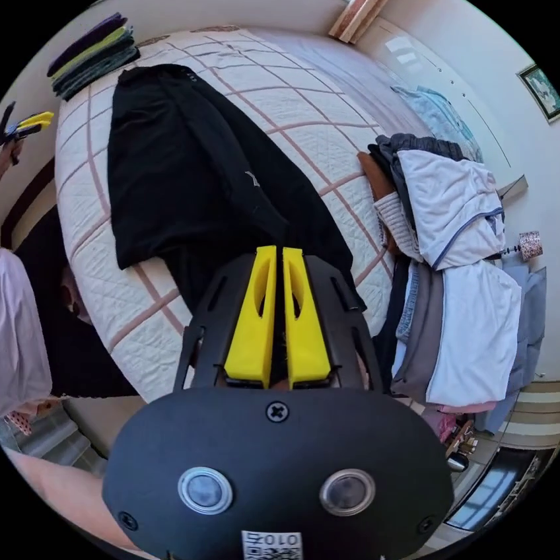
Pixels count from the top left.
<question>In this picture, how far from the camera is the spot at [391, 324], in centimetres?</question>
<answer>roughly 30.8 centimetres</answer>
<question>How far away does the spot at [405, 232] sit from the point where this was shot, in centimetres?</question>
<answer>roughly 30.5 centimetres</answer>
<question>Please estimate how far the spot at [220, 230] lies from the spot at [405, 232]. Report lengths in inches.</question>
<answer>roughly 13.1 inches</answer>
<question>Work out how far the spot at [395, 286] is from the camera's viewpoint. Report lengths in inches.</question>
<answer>roughly 13.3 inches</answer>
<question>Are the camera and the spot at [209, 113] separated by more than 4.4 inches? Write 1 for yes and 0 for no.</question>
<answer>1</answer>
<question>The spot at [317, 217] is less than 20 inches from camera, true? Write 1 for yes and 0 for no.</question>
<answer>1</answer>
